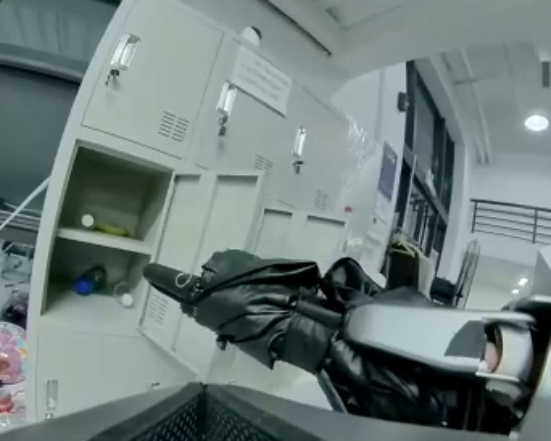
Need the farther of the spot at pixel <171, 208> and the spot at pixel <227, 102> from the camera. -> The spot at pixel <227, 102>.
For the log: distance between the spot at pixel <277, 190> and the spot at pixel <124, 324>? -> Approximately 58.5 cm.
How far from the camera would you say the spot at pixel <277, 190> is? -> Approximately 77.5 cm.
